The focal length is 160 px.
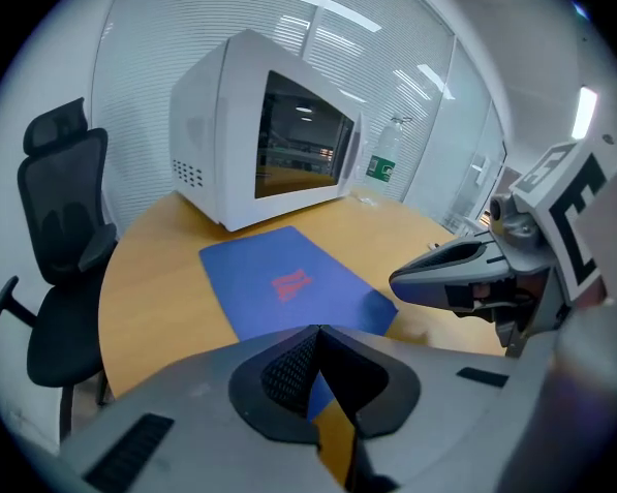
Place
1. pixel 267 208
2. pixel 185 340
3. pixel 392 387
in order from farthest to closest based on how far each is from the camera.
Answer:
pixel 267 208, pixel 185 340, pixel 392 387

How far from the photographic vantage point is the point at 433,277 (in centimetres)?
10.2

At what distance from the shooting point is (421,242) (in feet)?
1.139

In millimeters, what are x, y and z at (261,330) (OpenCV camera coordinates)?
(-40, 70, 120)

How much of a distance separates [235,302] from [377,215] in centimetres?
43.2

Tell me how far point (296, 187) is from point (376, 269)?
19.2 cm

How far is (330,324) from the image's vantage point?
0.443ft

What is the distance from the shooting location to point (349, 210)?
1.358 feet

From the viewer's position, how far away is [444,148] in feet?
3.371

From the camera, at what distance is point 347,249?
0.810ft

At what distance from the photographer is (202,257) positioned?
171mm

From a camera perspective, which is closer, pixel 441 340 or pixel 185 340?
pixel 185 340

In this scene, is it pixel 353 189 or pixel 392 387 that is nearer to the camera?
pixel 392 387

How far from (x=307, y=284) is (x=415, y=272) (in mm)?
111

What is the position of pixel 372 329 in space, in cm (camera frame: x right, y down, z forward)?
(6.3, 8.2, 13.7)

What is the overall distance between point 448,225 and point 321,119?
9.087 ft

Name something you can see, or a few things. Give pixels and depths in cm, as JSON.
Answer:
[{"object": "folder", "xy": [290, 280], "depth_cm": 17.2}]

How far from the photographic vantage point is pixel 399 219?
18.07 inches
